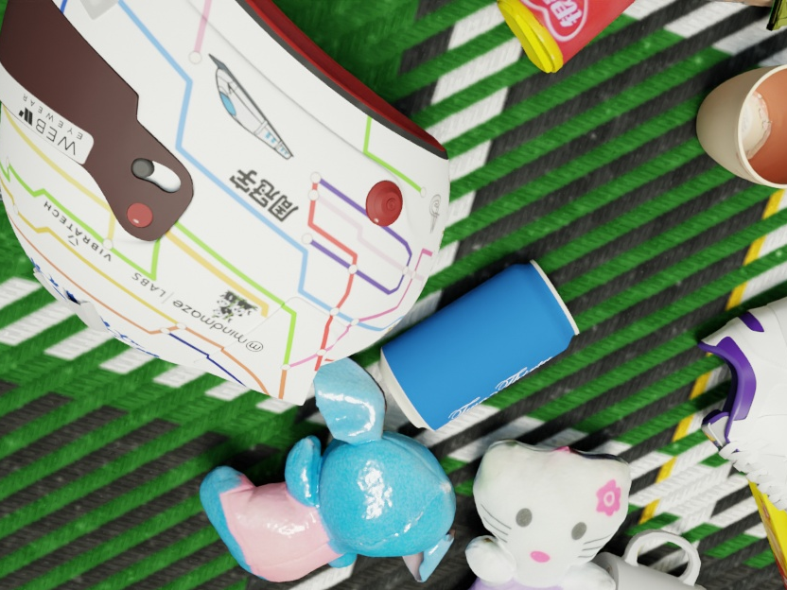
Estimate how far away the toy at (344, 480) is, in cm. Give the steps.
Edge pixels: (314, 392), (453, 540)
Physical span ≈ 15.9 cm
Span in the image = √((453 − 314)² + (540 − 392)²) = 203 px
Focal length ≈ 870 px
Distance from the camera = focal length × physical span / span in the image = 870 × 15.9 / 203 = 68.1 cm
